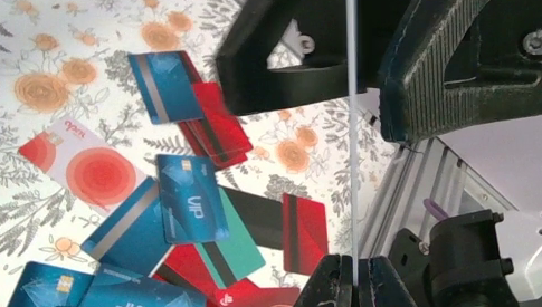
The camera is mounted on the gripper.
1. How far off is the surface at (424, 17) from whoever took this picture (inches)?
approximately 3.5 in
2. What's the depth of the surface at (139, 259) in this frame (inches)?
approximately 16.1 in
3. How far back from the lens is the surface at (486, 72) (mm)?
approximately 124 mm
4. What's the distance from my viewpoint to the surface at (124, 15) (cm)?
approximately 53.6 cm
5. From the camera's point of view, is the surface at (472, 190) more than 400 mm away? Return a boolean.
true
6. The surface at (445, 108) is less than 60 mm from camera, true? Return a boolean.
false
